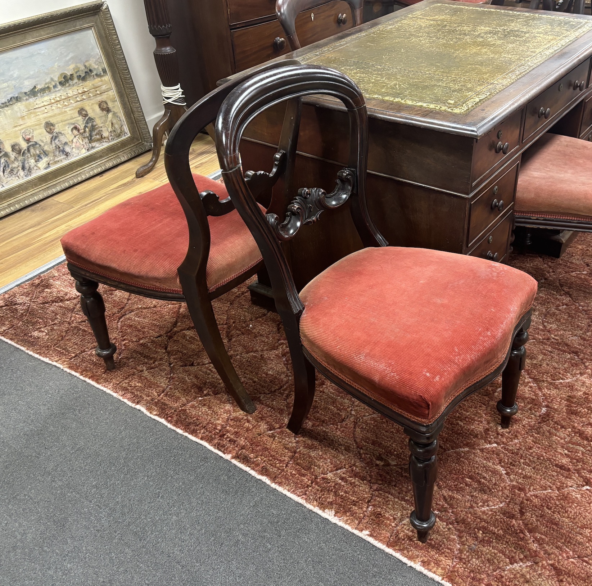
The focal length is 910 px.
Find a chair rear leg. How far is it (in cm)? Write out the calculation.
Pixel: (217, 350)
Opposite edges: (188, 296), (247, 412)
Size in the image = sqrt((247 - 188)^2 + (412 - 296)^2) = 130 px
True size ≈ 33.2 cm
Distance = focal length * true size / size in the image = 910 * 33.2 / 130 = 232.4 cm
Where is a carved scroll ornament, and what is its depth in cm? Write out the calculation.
Pixel: (312, 205)
Opposite edges: (273, 231), (355, 177)
Size in the image = sqrt((355 - 273)^2 + (231 - 177)^2) = 98 px
True size ≈ 22.3 cm
Distance = focal length * true size / size in the image = 910 * 22.3 / 98 = 207.1 cm
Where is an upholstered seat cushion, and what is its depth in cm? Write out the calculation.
Pixel: (414, 323)
Opposite edges: (300, 329), (529, 306)
Size in the image = sqrt((529 - 300)^2 + (329 - 306)^2) = 230 px
True size ≈ 49.7 cm
Distance = focal length * true size / size in the image = 910 * 49.7 / 230 = 196.6 cm
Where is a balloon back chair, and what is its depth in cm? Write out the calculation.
Pixel: (376, 292)
Opposite edges: (241, 86), (504, 424)
Size in the image = sqrt((504 - 241)^2 + (424 - 86)^2) = 428 px
True size ≈ 93.2 cm
Distance = focal length * true size / size in the image = 910 * 93.2 / 428 = 198.2 cm
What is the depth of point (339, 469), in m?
2.230
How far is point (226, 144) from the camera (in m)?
1.856
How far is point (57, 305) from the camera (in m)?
2.921
